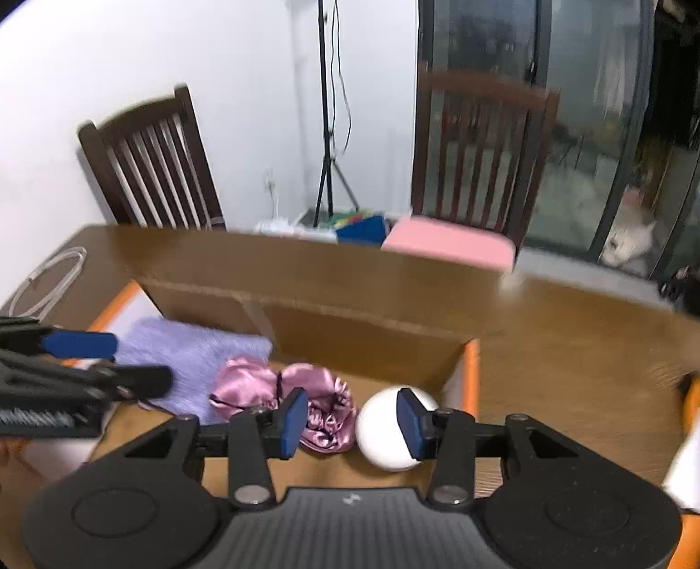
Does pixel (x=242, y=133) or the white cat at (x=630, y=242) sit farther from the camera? the white cat at (x=630, y=242)
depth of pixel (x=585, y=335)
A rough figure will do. approximately 32cm
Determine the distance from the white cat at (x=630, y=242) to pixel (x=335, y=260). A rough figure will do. approximately 220cm
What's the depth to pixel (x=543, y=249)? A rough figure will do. approximately 177cm
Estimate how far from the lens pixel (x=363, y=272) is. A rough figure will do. approximately 41cm
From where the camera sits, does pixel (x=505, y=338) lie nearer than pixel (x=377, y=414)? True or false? false
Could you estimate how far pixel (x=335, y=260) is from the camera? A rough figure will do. approximately 43cm
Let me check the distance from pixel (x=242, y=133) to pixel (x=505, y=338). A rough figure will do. approximately 125cm
